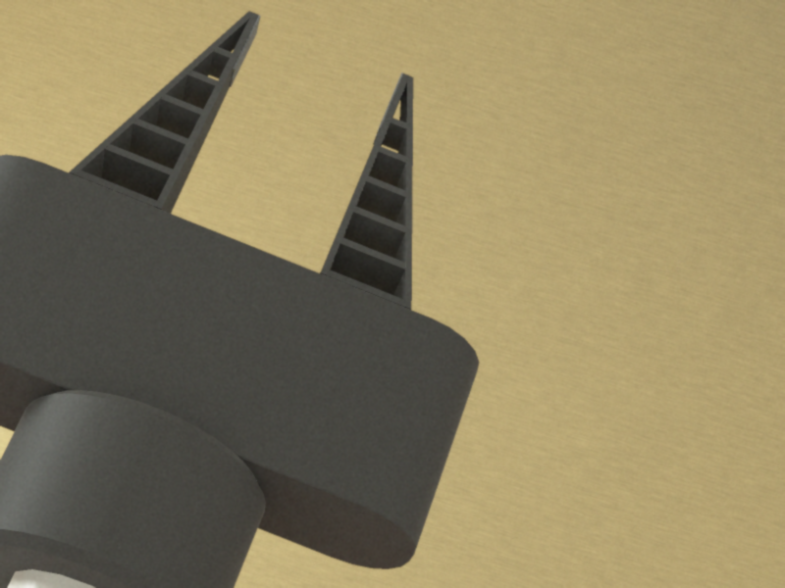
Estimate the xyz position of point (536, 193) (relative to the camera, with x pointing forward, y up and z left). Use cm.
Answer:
(171.4, 10.3, -14.8)

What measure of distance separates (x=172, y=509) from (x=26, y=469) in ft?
0.133

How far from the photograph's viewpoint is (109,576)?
16.63 inches

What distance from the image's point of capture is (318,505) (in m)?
0.465

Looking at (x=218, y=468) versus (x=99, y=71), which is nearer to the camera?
(x=218, y=468)

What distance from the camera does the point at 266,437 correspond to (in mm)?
459

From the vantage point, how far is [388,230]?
51.6 cm

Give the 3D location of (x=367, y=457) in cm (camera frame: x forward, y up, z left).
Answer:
(46.3, -4.5, 0.7)

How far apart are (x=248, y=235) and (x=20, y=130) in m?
0.260

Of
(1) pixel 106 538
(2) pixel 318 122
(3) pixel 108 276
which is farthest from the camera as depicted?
(2) pixel 318 122

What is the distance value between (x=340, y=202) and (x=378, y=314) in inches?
47.96

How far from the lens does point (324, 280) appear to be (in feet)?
1.592

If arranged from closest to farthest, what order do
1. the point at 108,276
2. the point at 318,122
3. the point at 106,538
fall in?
the point at 106,538 → the point at 108,276 → the point at 318,122

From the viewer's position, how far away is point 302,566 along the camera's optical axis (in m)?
1.567

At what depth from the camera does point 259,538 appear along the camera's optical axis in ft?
5.162

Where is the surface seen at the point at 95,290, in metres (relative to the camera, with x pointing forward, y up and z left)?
(0.469, 0.001, 0.083)

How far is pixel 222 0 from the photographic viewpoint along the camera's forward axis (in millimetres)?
1768

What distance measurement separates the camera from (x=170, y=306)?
0.471 metres

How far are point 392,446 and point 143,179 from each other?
0.388 feet

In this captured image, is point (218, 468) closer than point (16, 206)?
Yes

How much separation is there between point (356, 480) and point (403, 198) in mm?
104

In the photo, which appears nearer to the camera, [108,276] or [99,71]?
[108,276]

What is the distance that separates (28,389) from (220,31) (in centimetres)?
133.0
